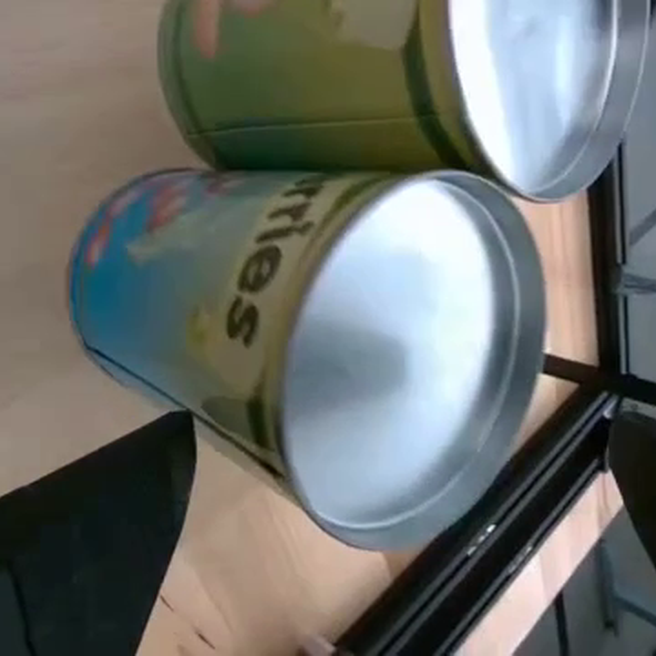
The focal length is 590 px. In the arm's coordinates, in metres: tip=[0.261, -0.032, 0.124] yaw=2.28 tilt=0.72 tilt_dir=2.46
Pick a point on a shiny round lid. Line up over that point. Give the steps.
Shiny round lid: pixel (416, 343)
Going straight down, the gripper lands at: (392, 423)
Offset right in the image: about 0.004 m
Offset up in the image: about 0.016 m
Image right, in the arm's axes = (cos(yaw), sin(yaw)) = (cos(2.28), sin(2.28)) = (-0.651, 0.759)
Image up, in the arm's axes = (-sin(yaw), cos(yaw)) = (-0.759, -0.651)
Move = offset right * image right + offset up * image up = 0.004 * (-0.651, 0.759) + 0.016 * (-0.759, -0.651) = (-0.015, -0.007) m
Goal = tip + move = (0.261, -0.032) + (-0.015, -0.007) = (0.246, -0.039) m
Distance to move = sqrt((-0.015)^2 + (-0.007)^2) = 0.017 m
Lined up already (within 0.02 m)? 0.017 < 0.02, so yes
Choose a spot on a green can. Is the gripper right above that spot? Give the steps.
Green can: pixel (321, 84)
Going straight down, the gripper lands at: (392, 423)
Offset right in the image: about 0.004 m
Offset up in the image: about 0.064 m
Image right, in the arm's axes = (cos(yaw), sin(yaw)) = (cos(2.28), sin(2.28)) = (-0.651, 0.759)
Image up, in the arm's axes = (-sin(yaw), cos(yaw)) = (-0.759, -0.651)
Move = offset right * image right + offset up * image up = 0.004 * (-0.651, 0.759) + 0.064 * (-0.759, -0.651) = (-0.051, -0.039) m
Goal = tip + move = (0.261, -0.032) + (-0.051, -0.039) = (0.210, -0.071) m
Distance to move = sqrt((-0.051)^2 + (-0.039)^2) = 0.064 m
Lined up (within 0.02 m)? 0.064 >= 0.02, so no
